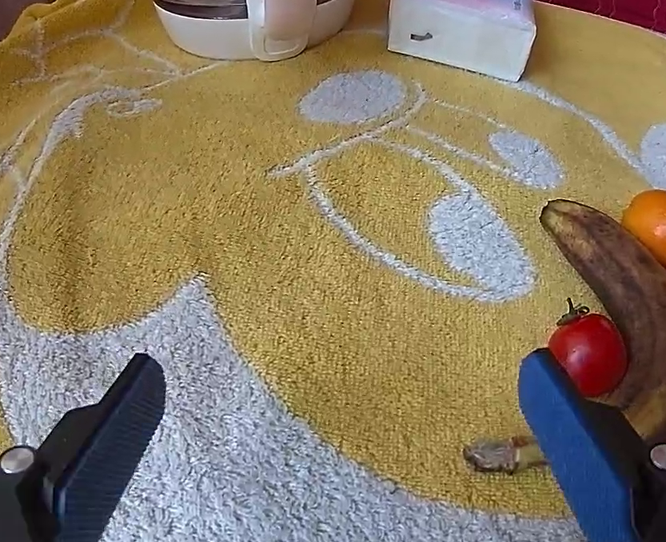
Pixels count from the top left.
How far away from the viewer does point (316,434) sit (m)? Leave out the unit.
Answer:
0.150
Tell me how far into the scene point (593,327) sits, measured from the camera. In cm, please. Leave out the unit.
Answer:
14.9
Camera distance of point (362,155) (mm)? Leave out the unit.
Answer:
224
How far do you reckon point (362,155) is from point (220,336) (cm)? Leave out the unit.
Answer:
10.8
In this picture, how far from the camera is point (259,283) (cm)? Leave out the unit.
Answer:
18.5
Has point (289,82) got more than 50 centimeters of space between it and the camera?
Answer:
Nope
